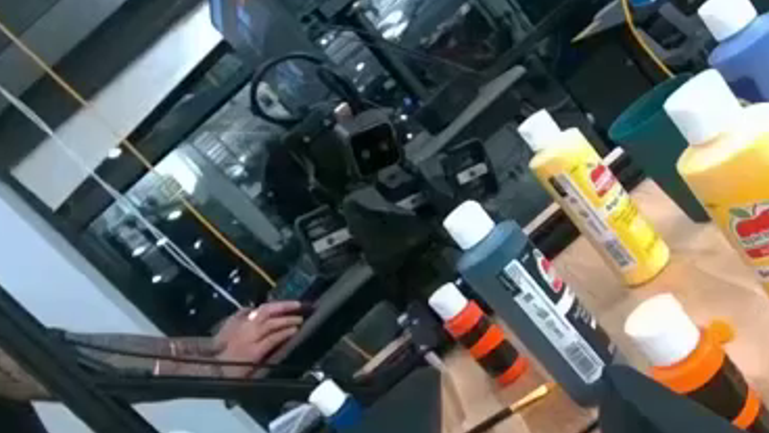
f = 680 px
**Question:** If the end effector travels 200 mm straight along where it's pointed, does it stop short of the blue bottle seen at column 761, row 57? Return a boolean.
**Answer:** True

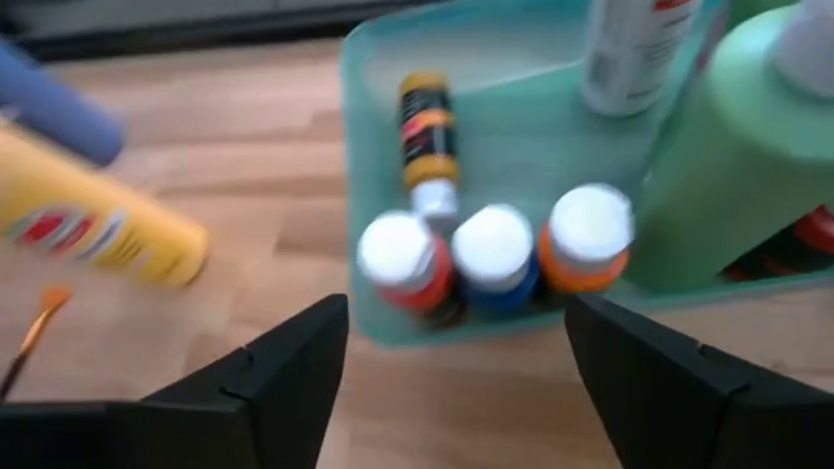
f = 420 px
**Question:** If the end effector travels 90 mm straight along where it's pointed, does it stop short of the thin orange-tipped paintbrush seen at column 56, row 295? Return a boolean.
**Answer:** True

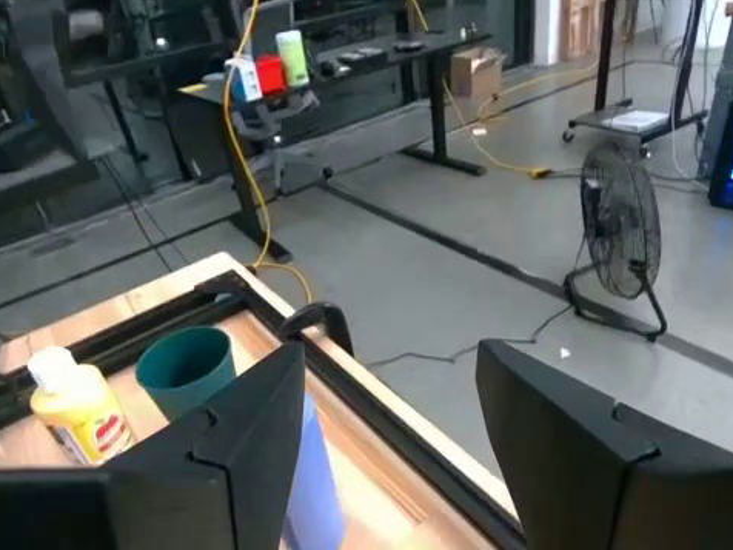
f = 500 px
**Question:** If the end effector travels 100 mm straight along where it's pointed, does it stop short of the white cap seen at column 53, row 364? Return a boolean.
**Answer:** True

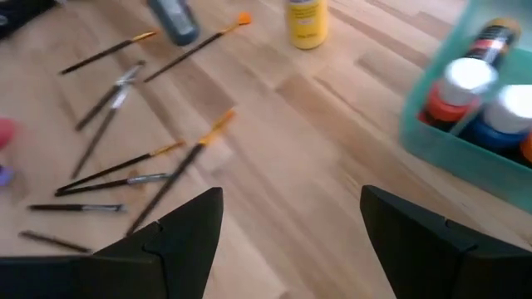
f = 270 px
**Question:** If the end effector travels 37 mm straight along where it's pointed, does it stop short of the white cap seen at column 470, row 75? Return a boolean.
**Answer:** True

